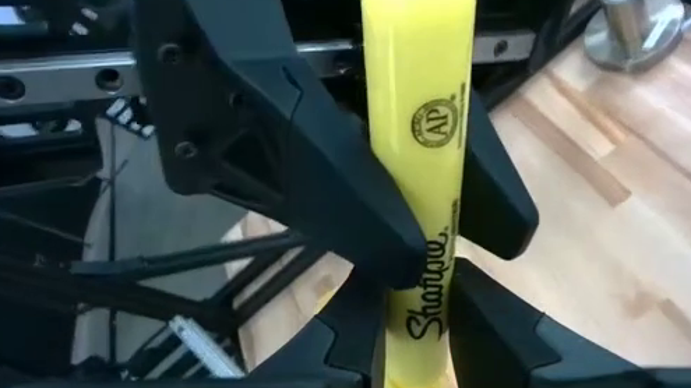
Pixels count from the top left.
(1) From this vantage point, how far off is point column 168, row 261?
Solution: 57.9 cm
(2) From this vantage point, how far off is point column 370, row 217?
Solution: 7.8 cm
(3) From this vantage point, how far off is point column 401, row 169?
Solution: 7.9 cm
(4) From this vantage point, how far off is point column 443, row 292?
Solution: 9.1 cm
